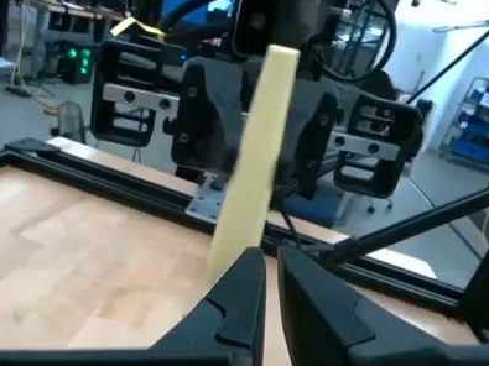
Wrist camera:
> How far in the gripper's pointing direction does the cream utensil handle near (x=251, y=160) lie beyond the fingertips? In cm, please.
The cream utensil handle near (x=251, y=160): 5.5 centimetres.
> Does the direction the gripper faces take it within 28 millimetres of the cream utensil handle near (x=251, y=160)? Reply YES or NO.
YES
